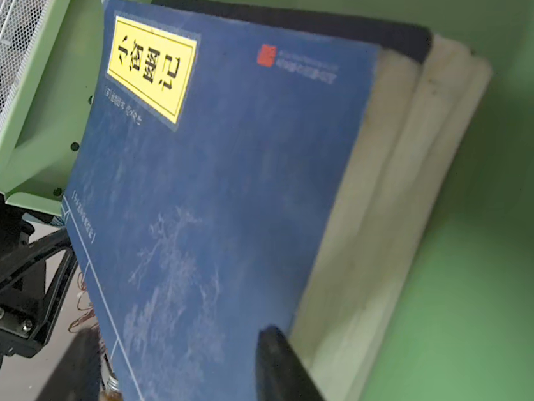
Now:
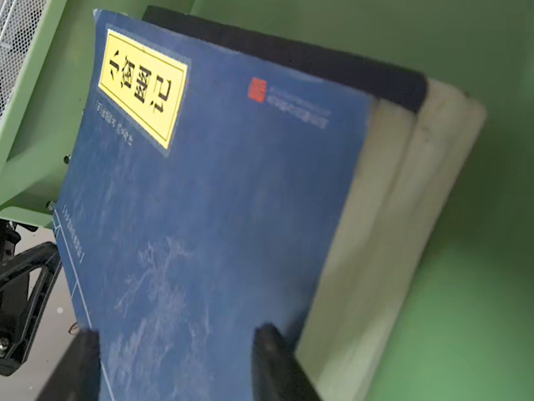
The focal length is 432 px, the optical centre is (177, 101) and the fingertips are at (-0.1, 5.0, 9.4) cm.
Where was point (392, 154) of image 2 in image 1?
[398, 105]
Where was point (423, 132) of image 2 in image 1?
[429, 84]
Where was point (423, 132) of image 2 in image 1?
[429, 84]
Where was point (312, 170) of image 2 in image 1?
[319, 126]
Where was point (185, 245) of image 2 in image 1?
[194, 212]
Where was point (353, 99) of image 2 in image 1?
[360, 51]
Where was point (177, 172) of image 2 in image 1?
[185, 144]
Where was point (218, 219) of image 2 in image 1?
[226, 184]
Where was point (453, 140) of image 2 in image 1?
[459, 95]
